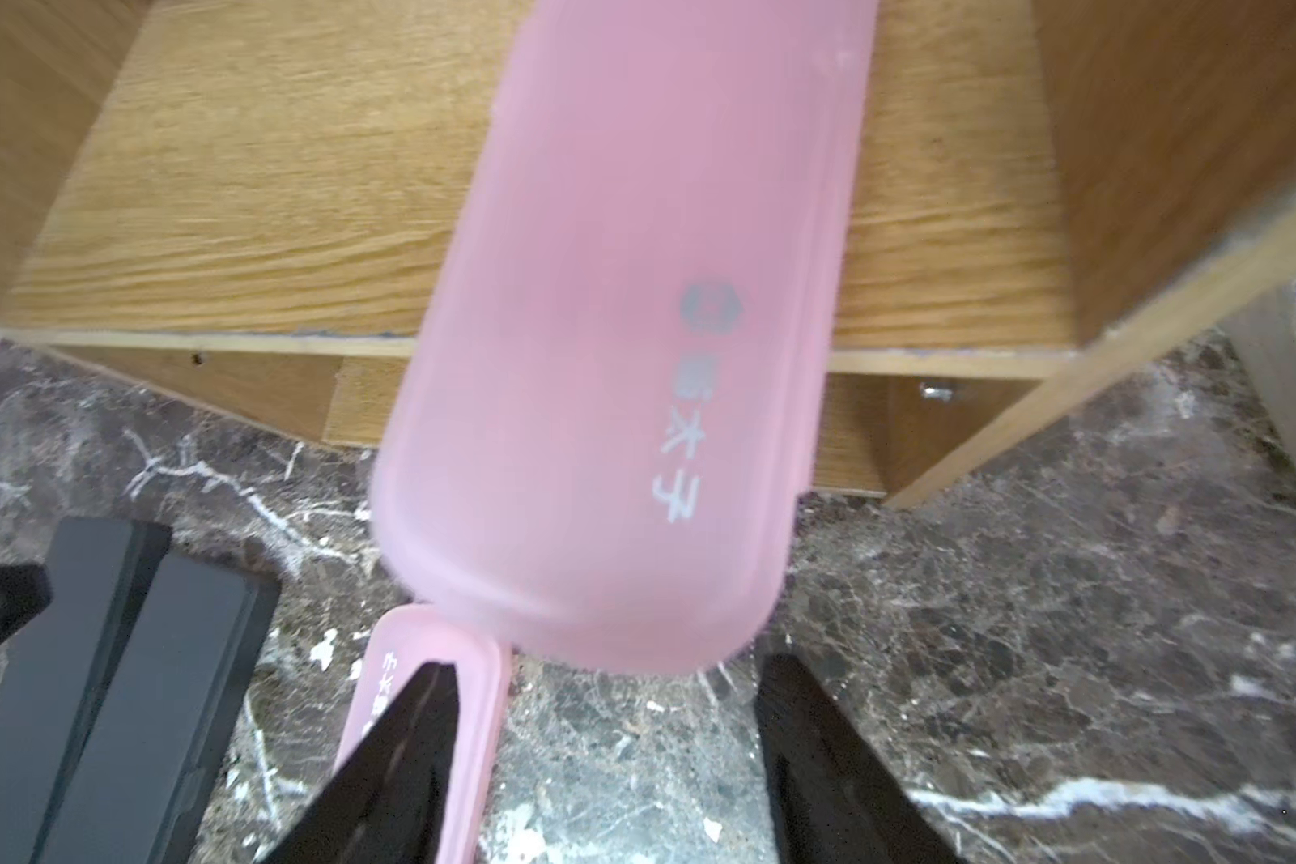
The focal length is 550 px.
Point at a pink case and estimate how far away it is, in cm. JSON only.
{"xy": [594, 471], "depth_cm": 9.1}
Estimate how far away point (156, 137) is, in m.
0.194
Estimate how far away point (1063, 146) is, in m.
0.101
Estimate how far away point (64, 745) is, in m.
0.297
